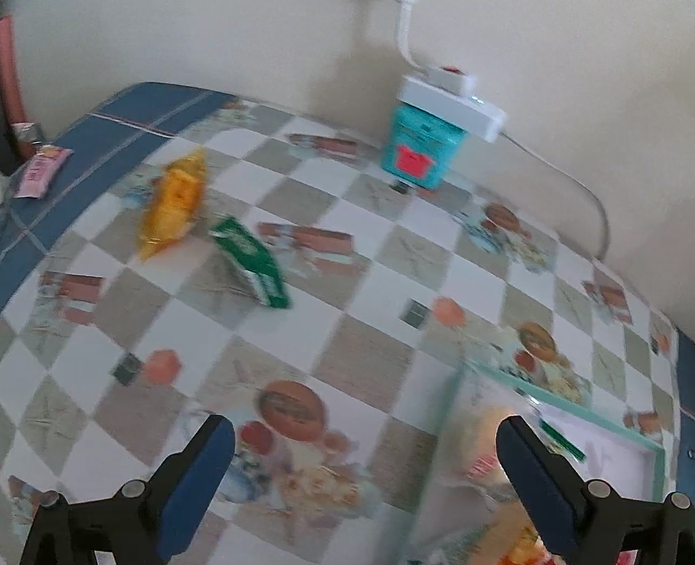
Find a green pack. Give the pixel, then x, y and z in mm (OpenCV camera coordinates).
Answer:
(253, 262), at (-66, -15, 230)

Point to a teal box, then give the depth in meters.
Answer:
(422, 147), 0.347 meters

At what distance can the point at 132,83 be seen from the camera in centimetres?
50.4

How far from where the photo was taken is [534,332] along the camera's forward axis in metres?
0.299

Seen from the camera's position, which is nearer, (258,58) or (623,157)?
(623,157)

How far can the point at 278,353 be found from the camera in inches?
9.62

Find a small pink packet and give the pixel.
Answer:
[40, 171]

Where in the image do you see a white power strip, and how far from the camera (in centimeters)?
(455, 98), 30.3 centimeters

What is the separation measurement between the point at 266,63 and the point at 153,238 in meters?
0.331

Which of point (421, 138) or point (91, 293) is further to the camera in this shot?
point (421, 138)

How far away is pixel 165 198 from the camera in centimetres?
25.5

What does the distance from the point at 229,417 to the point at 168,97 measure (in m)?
0.537

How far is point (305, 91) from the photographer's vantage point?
0.428m

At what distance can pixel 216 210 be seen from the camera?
31.6cm

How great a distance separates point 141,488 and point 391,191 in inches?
14.46

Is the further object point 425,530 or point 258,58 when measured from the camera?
point 258,58

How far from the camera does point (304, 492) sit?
0.621 ft

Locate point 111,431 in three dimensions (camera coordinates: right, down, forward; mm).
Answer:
(-177, 102, 183)

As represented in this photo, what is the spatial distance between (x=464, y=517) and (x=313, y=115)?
0.510 metres

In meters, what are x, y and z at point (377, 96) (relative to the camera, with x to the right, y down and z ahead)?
(0.036, -0.250, 0.396)

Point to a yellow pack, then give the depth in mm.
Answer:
(174, 204), 258 mm

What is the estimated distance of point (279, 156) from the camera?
0.382 m
